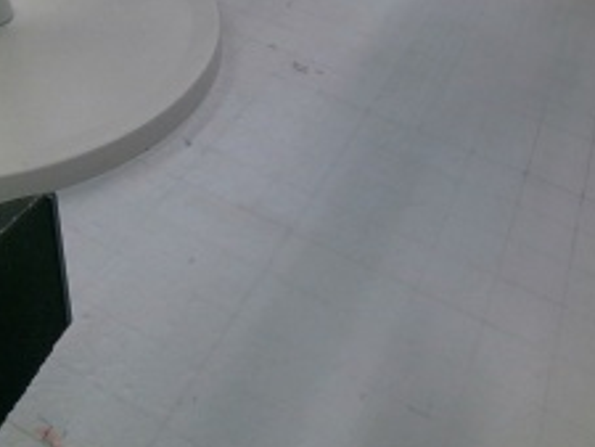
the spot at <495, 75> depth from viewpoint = 29cm
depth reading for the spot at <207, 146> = 23cm
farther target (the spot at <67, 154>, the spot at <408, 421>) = the spot at <67, 154>
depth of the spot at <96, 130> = 21cm
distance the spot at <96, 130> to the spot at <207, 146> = 4cm
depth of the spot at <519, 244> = 22cm
